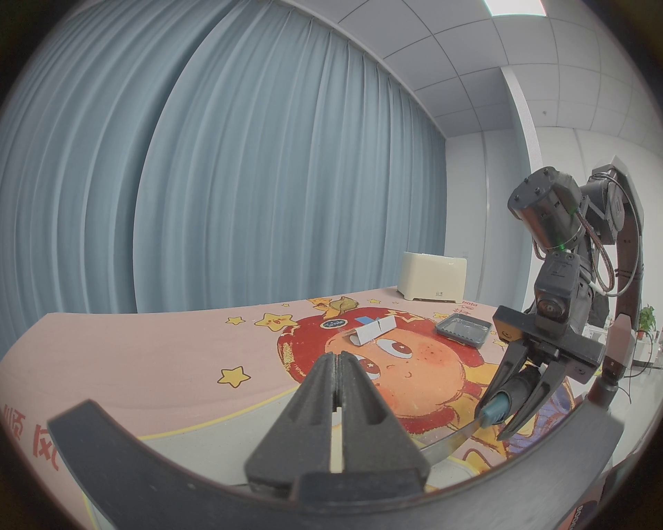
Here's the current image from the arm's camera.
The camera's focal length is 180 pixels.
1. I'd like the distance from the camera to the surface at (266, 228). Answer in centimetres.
Around 86.5 cm
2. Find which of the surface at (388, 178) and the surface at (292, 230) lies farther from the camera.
The surface at (388, 178)
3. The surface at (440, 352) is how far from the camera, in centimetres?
Around 25.9 cm
